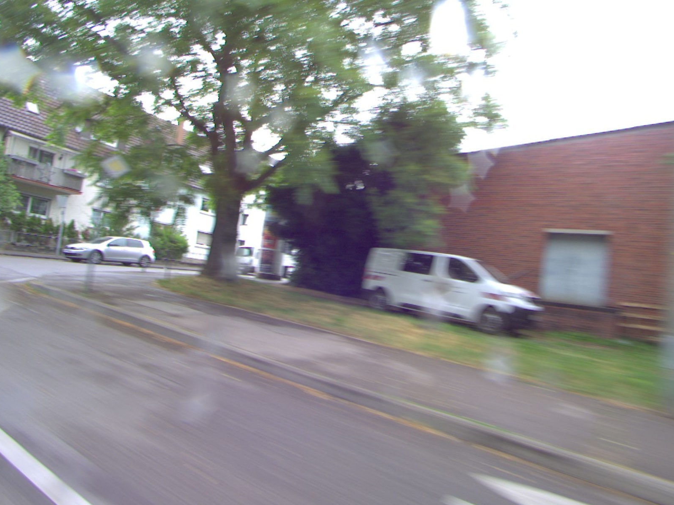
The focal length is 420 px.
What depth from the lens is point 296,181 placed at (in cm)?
780

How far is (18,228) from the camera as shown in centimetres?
2136

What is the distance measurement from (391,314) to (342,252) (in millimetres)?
4944

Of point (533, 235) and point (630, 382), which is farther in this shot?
point (533, 235)

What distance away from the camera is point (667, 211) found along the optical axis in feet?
36.8

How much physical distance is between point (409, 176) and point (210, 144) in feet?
23.3

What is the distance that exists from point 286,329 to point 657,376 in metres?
6.74

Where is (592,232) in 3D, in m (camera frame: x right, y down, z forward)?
(7.81, -0.59, 12.22)

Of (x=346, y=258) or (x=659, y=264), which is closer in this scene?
(x=659, y=264)

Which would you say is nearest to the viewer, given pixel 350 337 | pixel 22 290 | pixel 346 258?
pixel 350 337

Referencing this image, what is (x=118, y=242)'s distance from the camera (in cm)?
2200

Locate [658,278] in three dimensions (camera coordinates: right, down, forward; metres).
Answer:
(9.06, 0.71, 11.15)

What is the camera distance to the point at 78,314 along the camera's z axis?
26.5 ft

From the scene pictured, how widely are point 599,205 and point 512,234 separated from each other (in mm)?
2643

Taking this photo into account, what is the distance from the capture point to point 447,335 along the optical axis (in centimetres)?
917

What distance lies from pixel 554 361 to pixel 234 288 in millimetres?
9156

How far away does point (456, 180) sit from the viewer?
34.9ft

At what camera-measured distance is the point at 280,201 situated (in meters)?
17.3

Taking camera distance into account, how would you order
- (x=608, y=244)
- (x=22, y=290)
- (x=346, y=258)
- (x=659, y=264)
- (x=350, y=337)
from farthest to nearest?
(x=346, y=258) > (x=608, y=244) > (x=659, y=264) > (x=22, y=290) > (x=350, y=337)

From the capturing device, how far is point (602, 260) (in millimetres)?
12320

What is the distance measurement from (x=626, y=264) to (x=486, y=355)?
23.4 ft

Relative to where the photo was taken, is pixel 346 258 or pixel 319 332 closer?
pixel 319 332

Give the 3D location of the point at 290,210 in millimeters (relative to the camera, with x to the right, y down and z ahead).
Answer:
(-1838, -1624, 16829)
